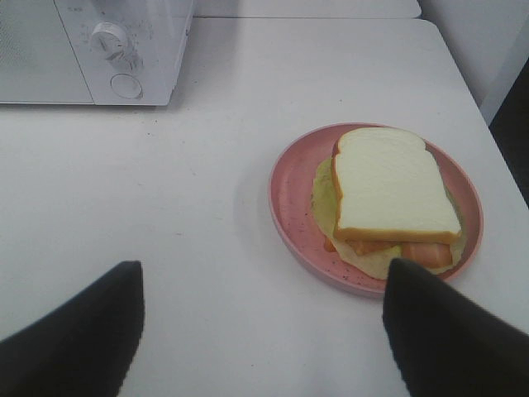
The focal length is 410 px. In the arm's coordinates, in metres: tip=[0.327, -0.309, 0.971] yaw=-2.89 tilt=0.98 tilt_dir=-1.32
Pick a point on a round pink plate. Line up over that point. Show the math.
Round pink plate: pixel (288, 194)
Spot straight below the gripper: below the picture
Offset right in the picture: about 0.034 m
Offset up in the picture: about 0.194 m
Picture right, in the arm's axes = (cos(yaw), sin(yaw)) = (cos(-2.89), sin(-2.89)) = (-0.969, -0.249)
Picture up, in the arm's axes = (-sin(yaw), cos(yaw)) = (0.249, -0.969)
Move = offset right * picture right + offset up * picture up = 0.034 * (-0.969, -0.249) + 0.194 * (0.249, -0.969) = (0.015, -0.196) m
New position = tip + move = (0.327, -0.309) + (0.015, -0.196) = (0.342, -0.505) m
Distance to move = sqrt(0.015^2 + (-0.196)^2) = 0.197 m
Lined up before the move (within 0.02 m)? 0.197 >= 0.02, so no
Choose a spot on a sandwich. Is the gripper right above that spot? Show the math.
Sandwich: pixel (396, 186)
Spot straight below the gripper: below the picture
Offset right in the picture: about 0.130 m
Offset up in the picture: about 0.173 m
Picture right, in the arm's axes = (cos(yaw), sin(yaw)) = (cos(-2.89), sin(-2.89)) = (-0.969, -0.249)
Picture up, in the arm's axes = (-sin(yaw), cos(yaw)) = (0.249, -0.969)
Move = offset right * picture right + offset up * picture up = 0.130 * (-0.969, -0.249) + 0.173 * (0.249, -0.969) = (-0.083, -0.200) m
New position = tip + move = (0.327, -0.309) + (-0.083, -0.200) = (0.244, -0.509) m
Distance to move = sqrt((-0.083)^2 + (-0.200)^2) = 0.217 m
Lined up (within 0.02 m)? 0.217 >= 0.02, so no
